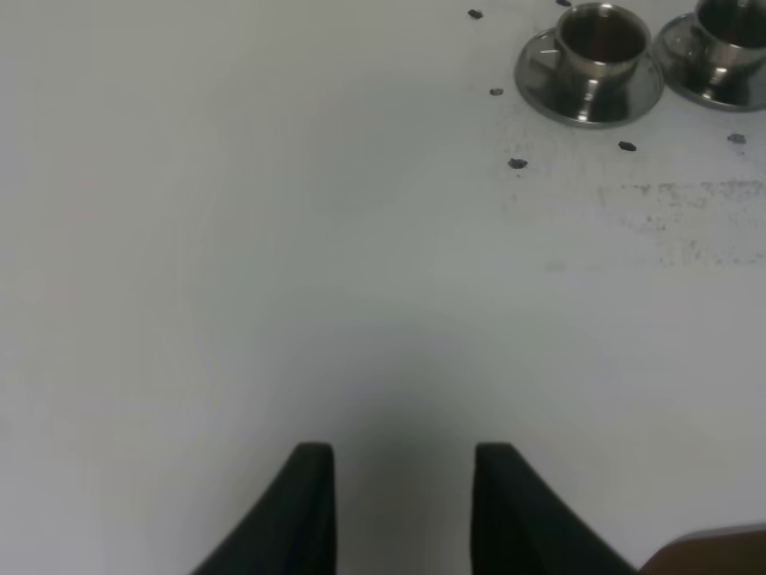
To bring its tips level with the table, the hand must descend 8.1 inches.
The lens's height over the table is 12.7 inches.
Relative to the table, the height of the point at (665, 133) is 0.0 inches.
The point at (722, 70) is 0.8 inches above the table.
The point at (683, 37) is 0.7 inches above the table.
